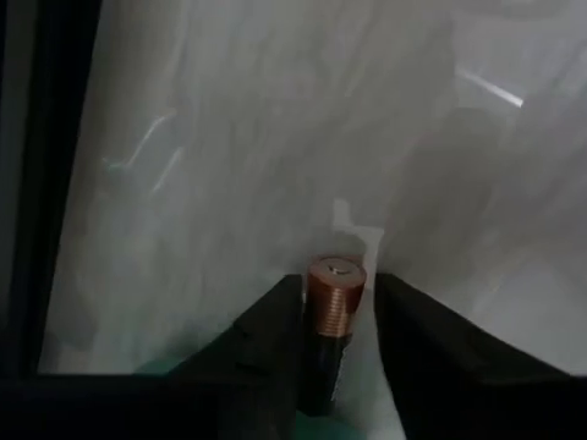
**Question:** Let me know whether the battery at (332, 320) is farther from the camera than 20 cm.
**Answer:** no

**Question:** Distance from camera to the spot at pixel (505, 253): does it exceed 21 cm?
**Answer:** no

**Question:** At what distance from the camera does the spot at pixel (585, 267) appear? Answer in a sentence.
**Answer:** It's roughly 8.9 cm from the lens.

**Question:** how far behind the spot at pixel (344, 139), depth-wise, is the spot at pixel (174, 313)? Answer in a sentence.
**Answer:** The spot at pixel (174, 313) is farther by 3.3 cm.

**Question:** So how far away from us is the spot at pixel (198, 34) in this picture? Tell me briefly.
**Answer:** Estimated at 8.3 cm.

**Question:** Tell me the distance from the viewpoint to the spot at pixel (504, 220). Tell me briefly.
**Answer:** Looks like 8.8 cm.

